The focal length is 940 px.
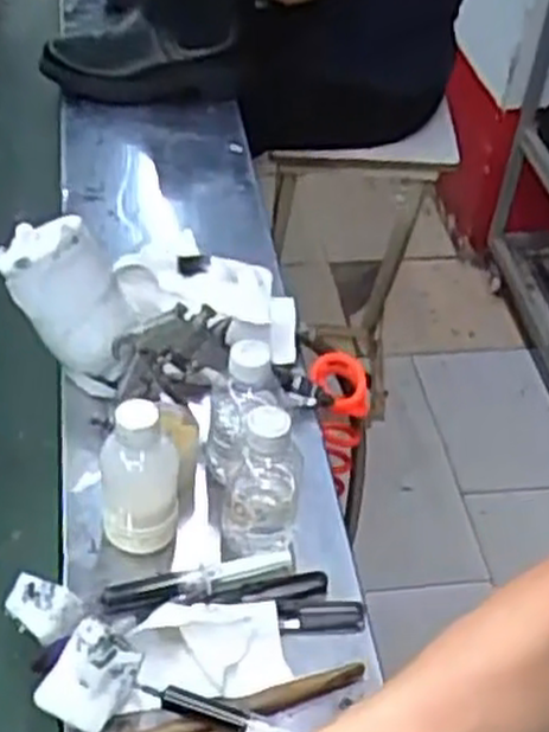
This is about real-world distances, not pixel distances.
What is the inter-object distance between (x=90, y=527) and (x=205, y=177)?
604 millimetres

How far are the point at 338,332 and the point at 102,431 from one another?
1417 mm

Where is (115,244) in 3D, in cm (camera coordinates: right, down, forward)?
(-17.9, -13.4, 108.4)

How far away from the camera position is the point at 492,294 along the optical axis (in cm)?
238.7

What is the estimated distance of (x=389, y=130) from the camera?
61.39 inches

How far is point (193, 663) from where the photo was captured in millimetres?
666

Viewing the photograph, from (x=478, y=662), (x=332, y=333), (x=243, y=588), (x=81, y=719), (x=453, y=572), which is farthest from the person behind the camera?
(x=332, y=333)

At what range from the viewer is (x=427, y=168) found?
1.596 metres

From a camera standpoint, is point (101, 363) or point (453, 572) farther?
point (453, 572)

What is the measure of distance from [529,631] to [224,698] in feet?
1.063

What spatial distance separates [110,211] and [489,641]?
0.817 metres

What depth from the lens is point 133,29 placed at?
128.2 centimetres

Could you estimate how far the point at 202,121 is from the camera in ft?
4.244

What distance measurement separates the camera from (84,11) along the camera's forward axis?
1.516m

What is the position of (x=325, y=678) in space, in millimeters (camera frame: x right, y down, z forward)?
(37, 224, 652)

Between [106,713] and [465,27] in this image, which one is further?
[465,27]

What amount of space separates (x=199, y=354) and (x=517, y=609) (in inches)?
18.85

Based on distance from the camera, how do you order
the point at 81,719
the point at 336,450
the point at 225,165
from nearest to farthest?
the point at 81,719
the point at 336,450
the point at 225,165

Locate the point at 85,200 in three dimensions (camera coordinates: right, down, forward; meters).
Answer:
(-0.221, -0.190, 1.134)

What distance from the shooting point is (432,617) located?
5.592 feet

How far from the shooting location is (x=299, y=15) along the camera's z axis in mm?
1378

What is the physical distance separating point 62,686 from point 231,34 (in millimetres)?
914

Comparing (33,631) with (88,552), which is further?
(88,552)
